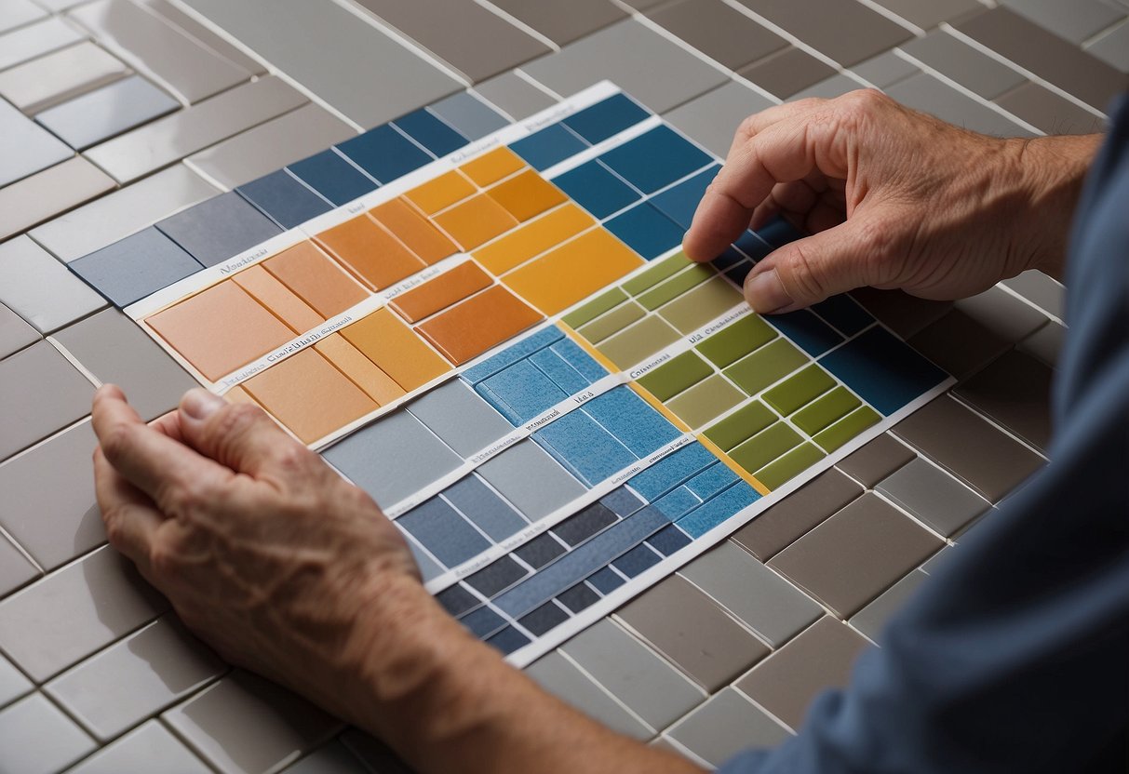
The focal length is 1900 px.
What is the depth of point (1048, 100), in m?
1.108
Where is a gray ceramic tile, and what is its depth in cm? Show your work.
Position in the image: (194, 127)
Edge pixels: (100, 166), (293, 89)
Size in the image = sqrt((293 - 100)^2 + (166 - 89)^2) = 208 px
Actual size: about 11.1 cm
Distance from the camera = focal length * actual size / size in the image = 1900 * 11.1 / 208 = 101.4 cm
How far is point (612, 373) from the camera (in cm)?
91.8
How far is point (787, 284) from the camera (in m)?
0.946
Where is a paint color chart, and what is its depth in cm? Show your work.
Position in the image: (530, 354)
Edge pixels: (123, 300), (881, 429)
Size in the image = sqrt((881 - 123)^2 + (429 - 300)^2) = 769 px
Actual size: about 37.2 cm
Distance from the camera = focal length * actual size / size in the image = 1900 * 37.2 / 769 = 91.9 cm
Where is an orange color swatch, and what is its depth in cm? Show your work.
Position in the image: (221, 329)
Edge pixels: (146, 321), (292, 333)
Size in the image = sqrt((292 - 146)^2 + (333 - 321)^2) = 146 px
Actual size: about 7.0 cm
Distance from the camera = focal length * actual size / size in the image = 1900 * 7.0 / 146 = 91.1 cm
